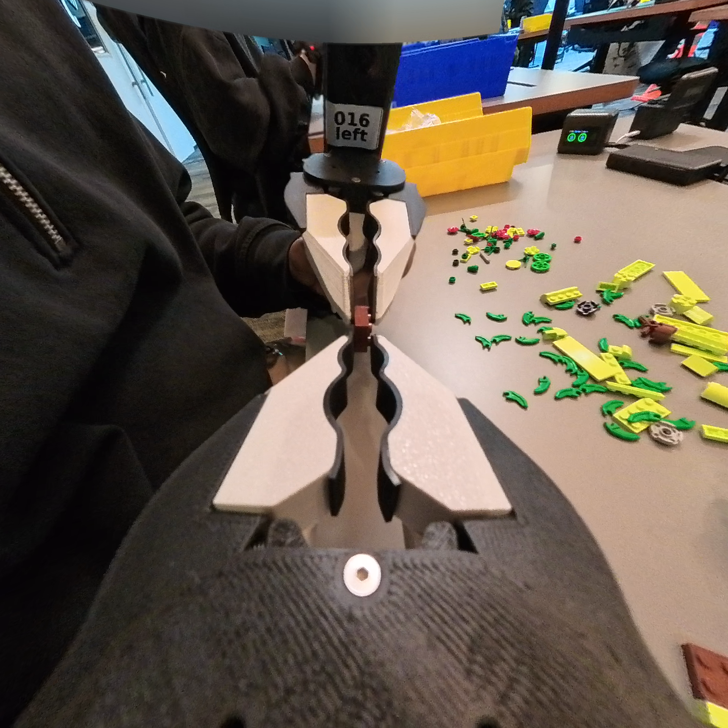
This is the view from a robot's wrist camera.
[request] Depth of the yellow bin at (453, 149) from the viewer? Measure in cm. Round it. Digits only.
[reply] 48
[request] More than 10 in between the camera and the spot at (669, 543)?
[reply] No.
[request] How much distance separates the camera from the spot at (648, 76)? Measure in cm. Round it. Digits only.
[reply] 215
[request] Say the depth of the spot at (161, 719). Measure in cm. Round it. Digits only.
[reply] 4
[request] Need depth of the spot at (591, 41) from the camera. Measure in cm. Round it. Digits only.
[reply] 206
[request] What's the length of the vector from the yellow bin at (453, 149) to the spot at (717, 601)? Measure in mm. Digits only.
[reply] 562
